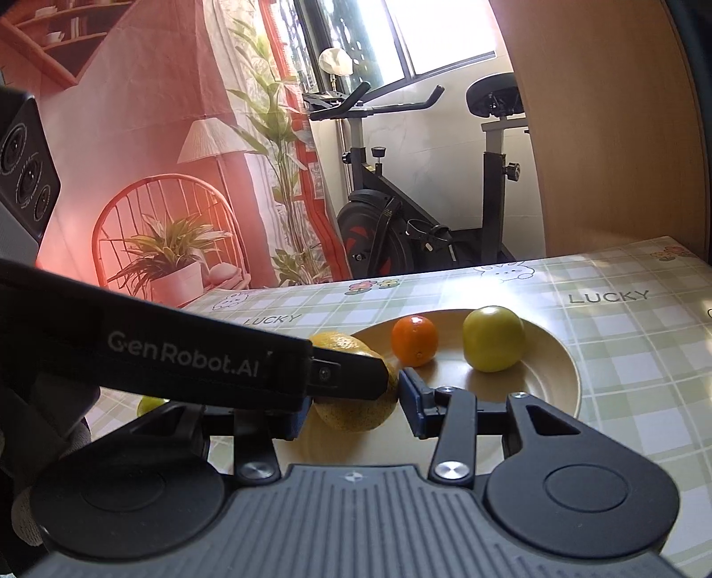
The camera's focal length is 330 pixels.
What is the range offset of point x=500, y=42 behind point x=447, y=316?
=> 0.550 m.
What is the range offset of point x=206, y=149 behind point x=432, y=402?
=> 0.682 m.
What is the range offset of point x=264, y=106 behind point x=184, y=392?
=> 0.877 m.
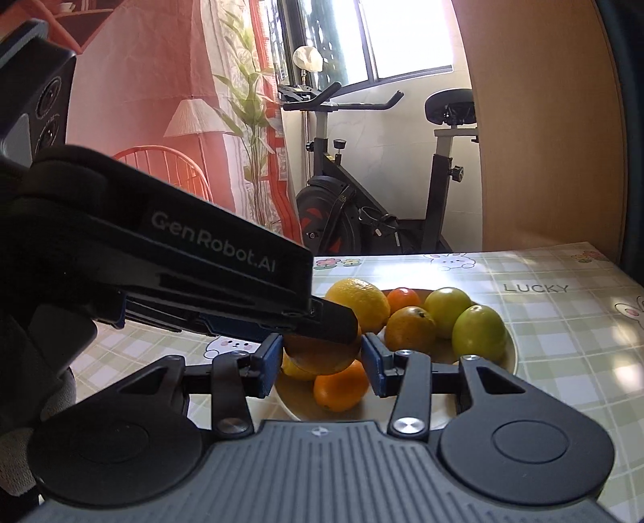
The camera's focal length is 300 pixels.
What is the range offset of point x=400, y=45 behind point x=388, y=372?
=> 1.078 m.
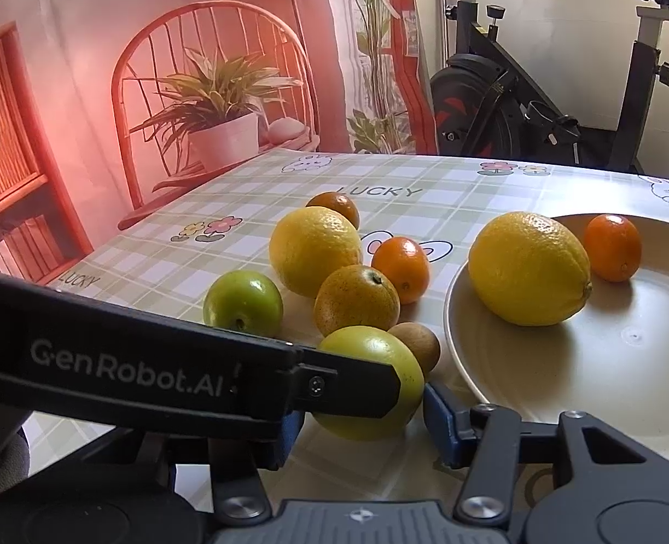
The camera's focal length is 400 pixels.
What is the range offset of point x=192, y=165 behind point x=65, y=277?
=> 0.301 m.
